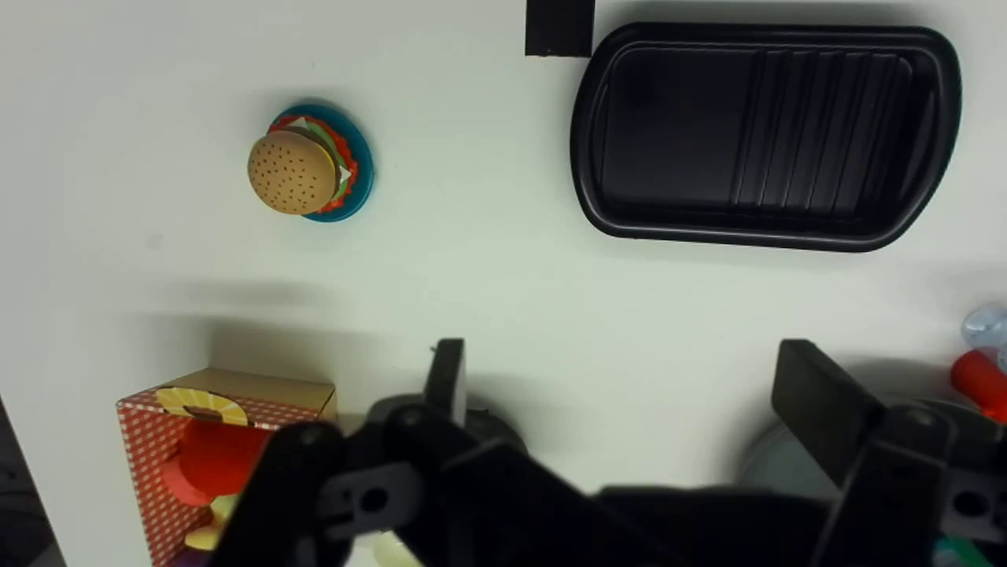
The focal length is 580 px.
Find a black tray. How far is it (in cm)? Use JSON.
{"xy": [669, 127], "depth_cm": 44.1}
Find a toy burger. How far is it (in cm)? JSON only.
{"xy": [291, 172], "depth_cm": 44.1}
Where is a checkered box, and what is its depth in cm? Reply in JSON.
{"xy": [142, 457], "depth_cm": 53.7}
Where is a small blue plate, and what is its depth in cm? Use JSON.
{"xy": [361, 177], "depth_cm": 48.9}
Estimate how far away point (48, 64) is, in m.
0.506
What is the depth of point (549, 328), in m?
0.528
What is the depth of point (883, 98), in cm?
41.1
